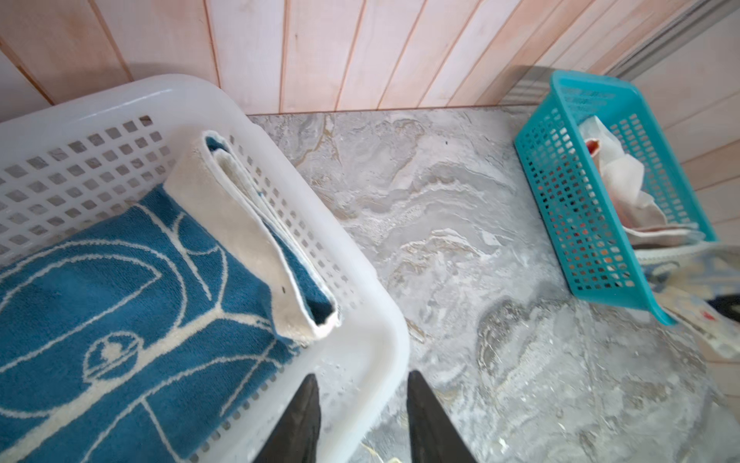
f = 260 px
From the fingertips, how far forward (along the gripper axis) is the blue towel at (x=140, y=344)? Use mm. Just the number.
82
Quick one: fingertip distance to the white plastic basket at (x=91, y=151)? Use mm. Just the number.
222
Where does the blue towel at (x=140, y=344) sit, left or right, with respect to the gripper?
left
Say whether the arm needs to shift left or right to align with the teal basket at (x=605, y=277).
right
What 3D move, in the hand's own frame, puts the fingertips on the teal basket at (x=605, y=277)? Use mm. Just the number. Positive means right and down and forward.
(341, 119, 233)
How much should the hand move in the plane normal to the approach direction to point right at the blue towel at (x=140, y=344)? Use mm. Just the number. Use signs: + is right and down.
(-167, 68)
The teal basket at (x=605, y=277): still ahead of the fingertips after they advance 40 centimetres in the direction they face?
Nope
